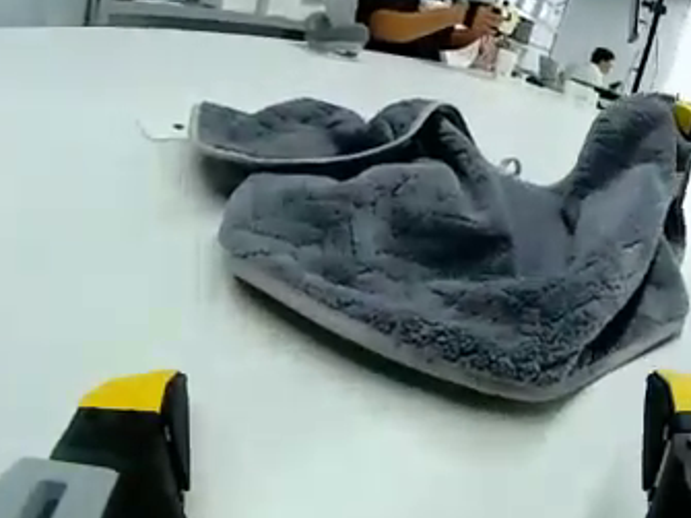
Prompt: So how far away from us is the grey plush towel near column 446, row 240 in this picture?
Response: I'd say 22.2 cm.

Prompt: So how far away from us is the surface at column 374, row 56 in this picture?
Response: I'd say 103.5 cm.

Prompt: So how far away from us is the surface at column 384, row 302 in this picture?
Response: I'd say 17.5 cm.

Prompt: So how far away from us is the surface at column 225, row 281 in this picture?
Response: I'd say 19.7 cm.

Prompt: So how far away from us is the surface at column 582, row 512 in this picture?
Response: I'd say 11.7 cm.

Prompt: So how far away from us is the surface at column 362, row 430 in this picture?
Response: I'd say 14.4 cm.

